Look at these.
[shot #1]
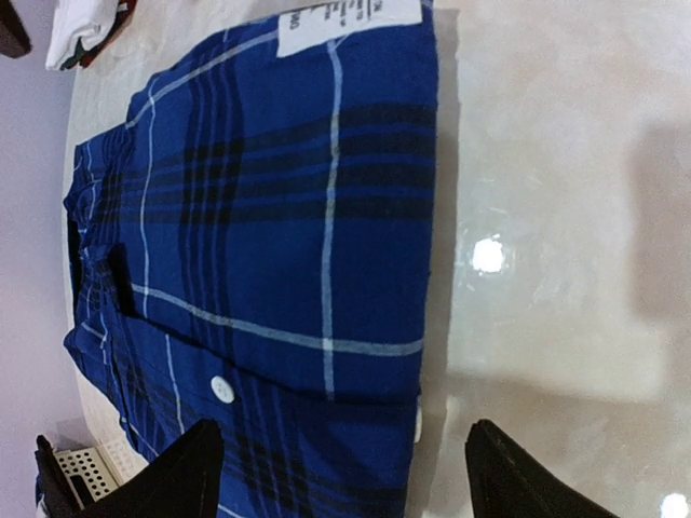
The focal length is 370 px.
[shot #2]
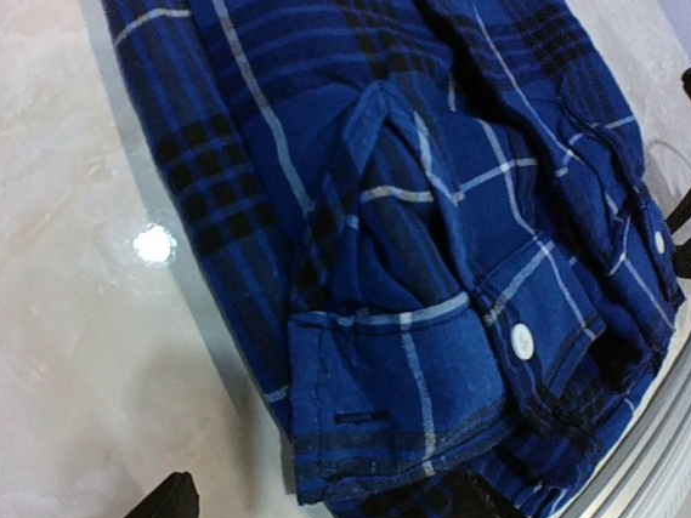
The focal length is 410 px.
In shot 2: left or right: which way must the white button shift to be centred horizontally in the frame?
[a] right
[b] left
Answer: b
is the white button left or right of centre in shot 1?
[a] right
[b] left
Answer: b
